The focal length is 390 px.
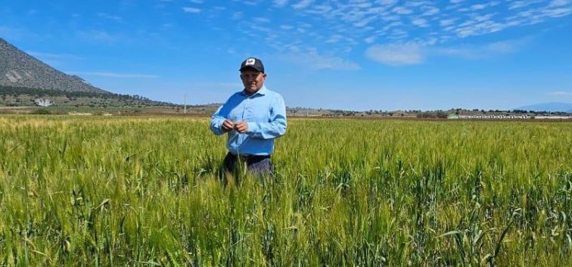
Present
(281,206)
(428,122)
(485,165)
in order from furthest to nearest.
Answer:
1. (428,122)
2. (485,165)
3. (281,206)

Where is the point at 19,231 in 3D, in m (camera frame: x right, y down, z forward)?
(-1.44, 0.53, 2.44)

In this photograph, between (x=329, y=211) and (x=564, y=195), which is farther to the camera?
(x=564, y=195)

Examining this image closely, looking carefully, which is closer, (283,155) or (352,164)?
(352,164)

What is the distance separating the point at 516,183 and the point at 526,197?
296 millimetres

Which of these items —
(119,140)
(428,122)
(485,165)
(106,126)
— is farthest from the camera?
(428,122)

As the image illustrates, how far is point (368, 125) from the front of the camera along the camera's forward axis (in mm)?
24898

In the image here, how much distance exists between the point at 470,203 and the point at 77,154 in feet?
15.9

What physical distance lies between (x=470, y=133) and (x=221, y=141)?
25.8ft

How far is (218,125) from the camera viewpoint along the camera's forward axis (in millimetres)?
4482

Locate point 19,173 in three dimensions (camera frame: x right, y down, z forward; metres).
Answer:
(-2.25, 0.33, 3.77)

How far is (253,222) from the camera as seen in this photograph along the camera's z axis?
2.38 m

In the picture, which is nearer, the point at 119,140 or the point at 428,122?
the point at 119,140

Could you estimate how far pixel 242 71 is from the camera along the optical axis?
4.52 metres

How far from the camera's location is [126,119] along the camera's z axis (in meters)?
31.6

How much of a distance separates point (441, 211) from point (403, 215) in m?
0.38

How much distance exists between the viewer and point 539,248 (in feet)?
5.86

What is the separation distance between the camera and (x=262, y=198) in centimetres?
300

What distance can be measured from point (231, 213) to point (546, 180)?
2987 mm

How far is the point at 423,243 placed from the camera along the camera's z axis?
2488 millimetres

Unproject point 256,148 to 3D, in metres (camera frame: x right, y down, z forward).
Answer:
(-0.30, 0.17, 4.50)

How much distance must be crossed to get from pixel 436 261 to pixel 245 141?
8.72ft

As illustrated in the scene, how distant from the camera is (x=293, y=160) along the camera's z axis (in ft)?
16.6
